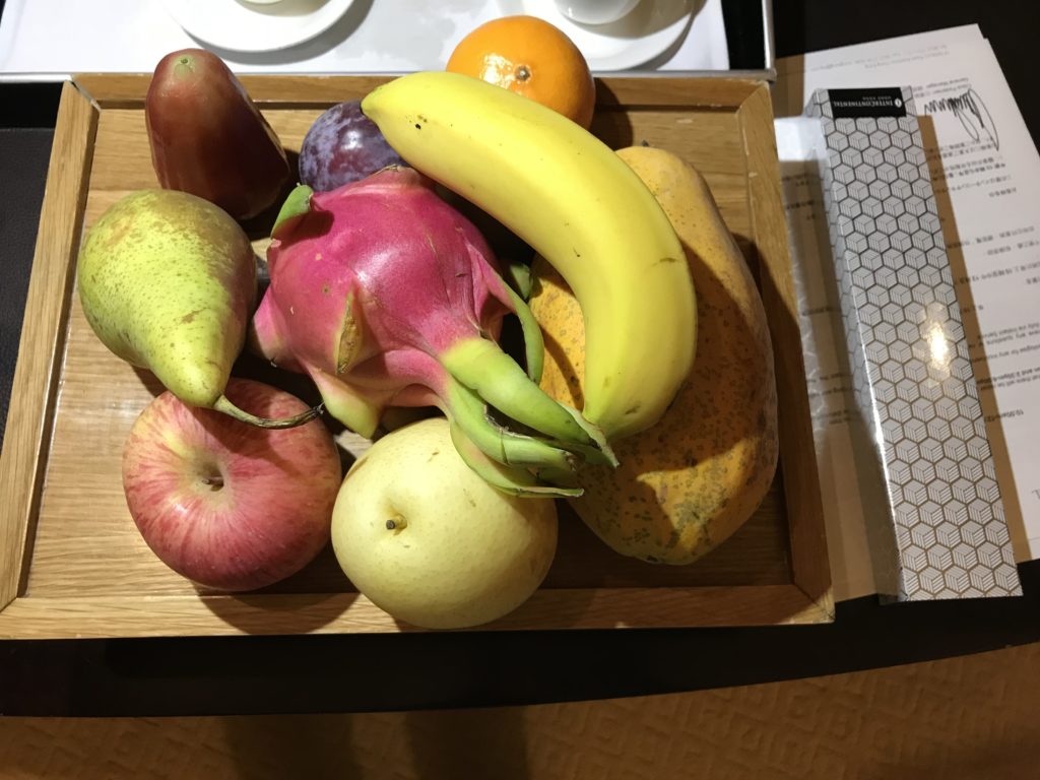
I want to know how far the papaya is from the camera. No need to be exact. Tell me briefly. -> I'd estimate 36 centimeters.
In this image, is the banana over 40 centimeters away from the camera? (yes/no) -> no
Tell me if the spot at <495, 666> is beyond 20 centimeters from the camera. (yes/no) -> yes
